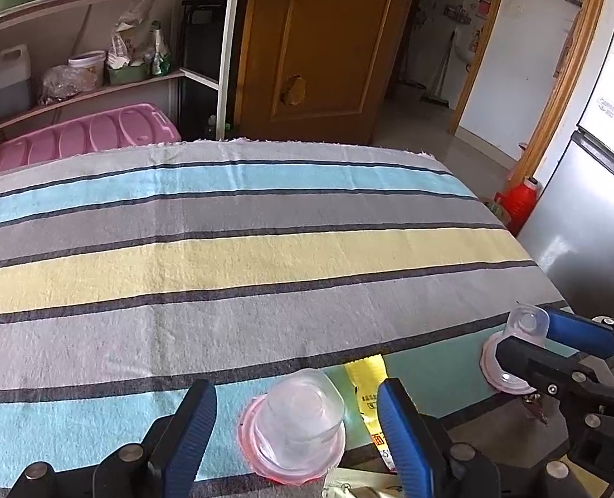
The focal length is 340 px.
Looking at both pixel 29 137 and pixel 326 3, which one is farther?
pixel 326 3

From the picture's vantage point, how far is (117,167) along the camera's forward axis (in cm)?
27.3

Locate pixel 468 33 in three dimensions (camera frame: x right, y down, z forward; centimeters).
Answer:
(170.4, -237.8, 284.3)

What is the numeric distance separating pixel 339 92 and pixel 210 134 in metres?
0.604

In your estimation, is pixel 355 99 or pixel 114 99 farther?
pixel 355 99

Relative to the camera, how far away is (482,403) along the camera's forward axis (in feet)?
0.527

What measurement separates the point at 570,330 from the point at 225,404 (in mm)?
189

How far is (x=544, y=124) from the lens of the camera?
994mm

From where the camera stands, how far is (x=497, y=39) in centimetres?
182.7

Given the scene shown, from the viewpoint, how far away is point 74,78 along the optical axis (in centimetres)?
76.5

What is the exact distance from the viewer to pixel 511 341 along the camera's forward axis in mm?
141

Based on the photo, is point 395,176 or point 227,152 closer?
point 227,152

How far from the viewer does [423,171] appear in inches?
14.69

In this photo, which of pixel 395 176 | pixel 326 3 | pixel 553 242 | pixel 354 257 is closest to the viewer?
pixel 354 257

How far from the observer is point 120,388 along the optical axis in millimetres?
132

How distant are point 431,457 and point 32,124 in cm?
121.9

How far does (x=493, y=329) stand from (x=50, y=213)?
34.1 centimetres

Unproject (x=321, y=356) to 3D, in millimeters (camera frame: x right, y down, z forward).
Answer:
(7, 55, 169)

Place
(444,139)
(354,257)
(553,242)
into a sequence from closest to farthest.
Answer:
(354,257)
(553,242)
(444,139)

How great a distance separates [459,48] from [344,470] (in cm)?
402.7

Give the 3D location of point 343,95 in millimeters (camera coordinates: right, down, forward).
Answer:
(158, -672, 1378)

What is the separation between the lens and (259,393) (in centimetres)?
14.6

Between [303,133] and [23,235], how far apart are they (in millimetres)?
1276
